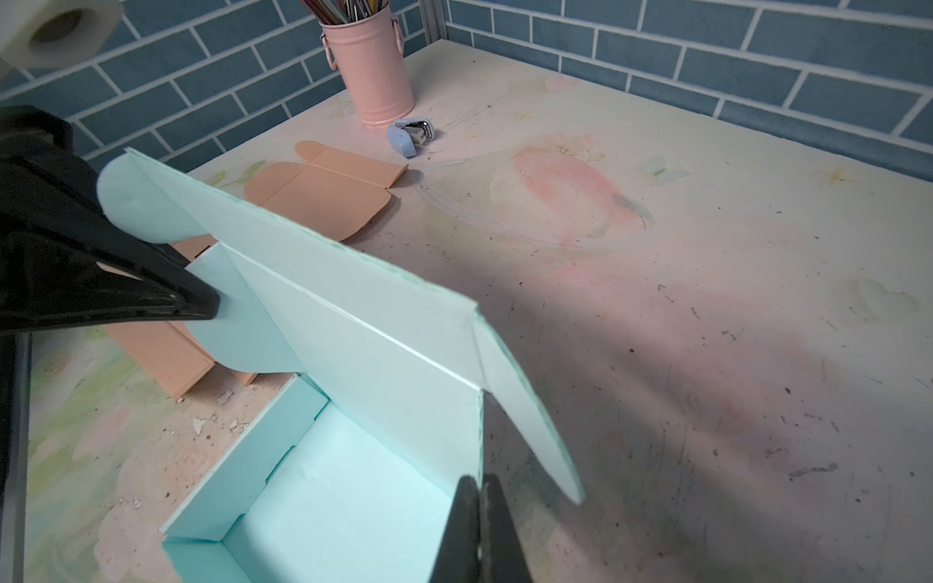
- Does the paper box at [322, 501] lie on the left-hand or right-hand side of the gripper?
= left
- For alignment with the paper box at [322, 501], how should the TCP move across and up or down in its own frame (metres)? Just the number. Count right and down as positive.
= [-0.098, 0.116]
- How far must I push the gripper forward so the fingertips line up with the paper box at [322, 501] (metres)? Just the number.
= 0.077
